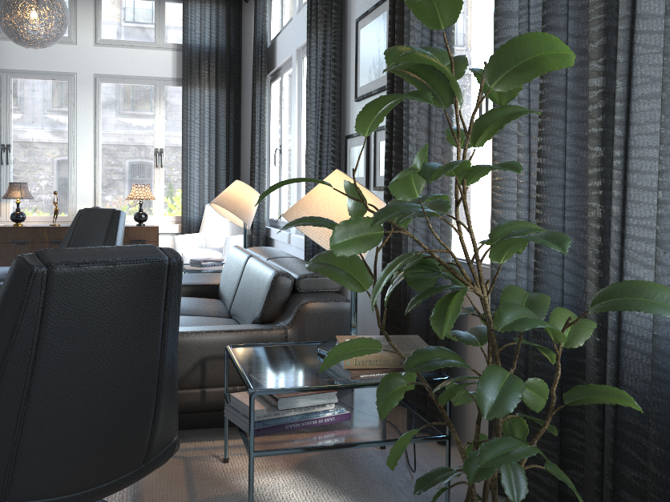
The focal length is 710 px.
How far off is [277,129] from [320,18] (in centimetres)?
239

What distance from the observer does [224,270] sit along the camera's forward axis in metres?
4.14

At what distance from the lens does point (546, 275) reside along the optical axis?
194cm

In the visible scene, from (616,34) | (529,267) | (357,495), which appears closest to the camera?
(616,34)

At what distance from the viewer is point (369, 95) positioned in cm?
374

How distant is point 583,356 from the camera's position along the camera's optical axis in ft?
6.20

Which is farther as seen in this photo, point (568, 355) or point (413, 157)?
point (413, 157)

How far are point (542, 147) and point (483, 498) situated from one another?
3.10ft

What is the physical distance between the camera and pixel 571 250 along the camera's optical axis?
1.91m

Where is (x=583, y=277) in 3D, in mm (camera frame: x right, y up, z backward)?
(656, -69, -1878)

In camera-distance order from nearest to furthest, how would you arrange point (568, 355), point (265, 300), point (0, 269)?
point (568, 355)
point (265, 300)
point (0, 269)

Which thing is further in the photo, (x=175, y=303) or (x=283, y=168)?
(x=283, y=168)

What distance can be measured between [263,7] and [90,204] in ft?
8.37

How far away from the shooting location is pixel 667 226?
4.84 feet

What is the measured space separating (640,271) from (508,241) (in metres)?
0.41

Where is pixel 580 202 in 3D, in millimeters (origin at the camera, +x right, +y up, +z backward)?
(650, 130, -1873)

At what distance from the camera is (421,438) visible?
6.78ft

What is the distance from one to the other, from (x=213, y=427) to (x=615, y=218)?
6.01 ft

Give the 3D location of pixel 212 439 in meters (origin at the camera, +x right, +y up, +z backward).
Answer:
(-0.46, -0.71, -2.72)

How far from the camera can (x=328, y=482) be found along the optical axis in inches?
92.8

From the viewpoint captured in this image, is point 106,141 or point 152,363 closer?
point 152,363

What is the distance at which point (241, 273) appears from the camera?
11.8 ft

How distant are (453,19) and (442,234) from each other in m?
1.31
